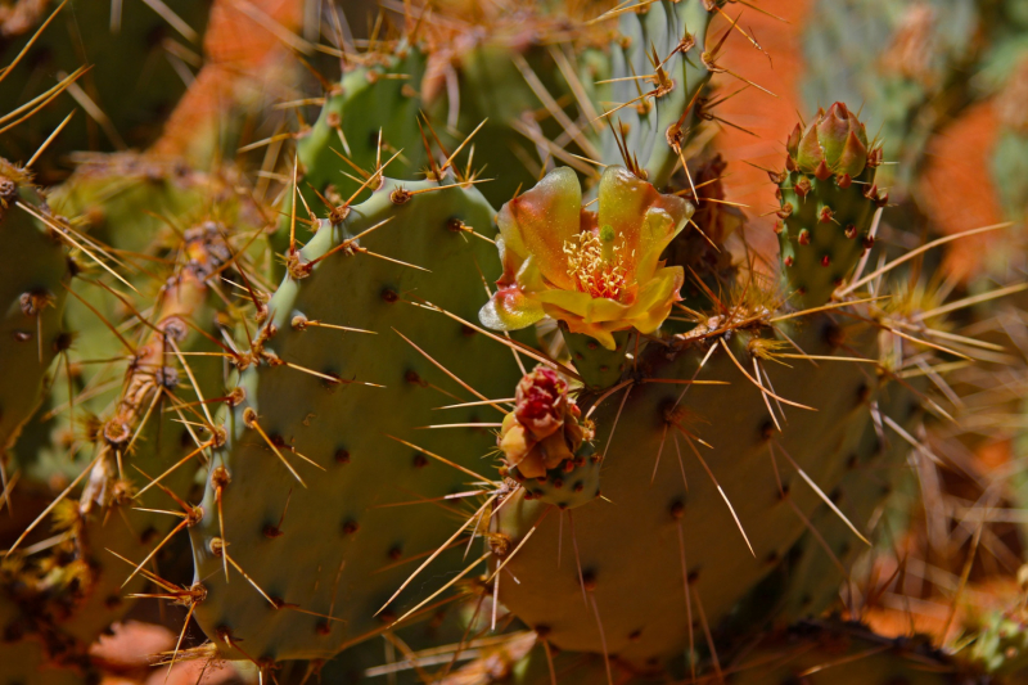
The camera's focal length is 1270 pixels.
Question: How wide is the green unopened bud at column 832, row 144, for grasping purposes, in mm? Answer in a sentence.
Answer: To fit around the green unopened bud at column 832, row 144, the fingers should spread 22 mm.

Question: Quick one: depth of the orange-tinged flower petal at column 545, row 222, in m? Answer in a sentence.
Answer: In camera coordinates, the orange-tinged flower petal at column 545, row 222 has a depth of 0.362 m.

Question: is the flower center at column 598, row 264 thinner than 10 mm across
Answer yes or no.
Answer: No.

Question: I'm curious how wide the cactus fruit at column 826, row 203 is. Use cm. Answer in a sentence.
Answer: The span of the cactus fruit at column 826, row 203 from edge to edge is 3.1 cm.

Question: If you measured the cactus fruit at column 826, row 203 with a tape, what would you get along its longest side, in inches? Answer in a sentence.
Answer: End to end, the cactus fruit at column 826, row 203 spans about 2.4 in.

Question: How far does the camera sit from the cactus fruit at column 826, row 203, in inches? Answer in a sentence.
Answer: Seen from the camera, the cactus fruit at column 826, row 203 lies at a depth of 14.8 in.

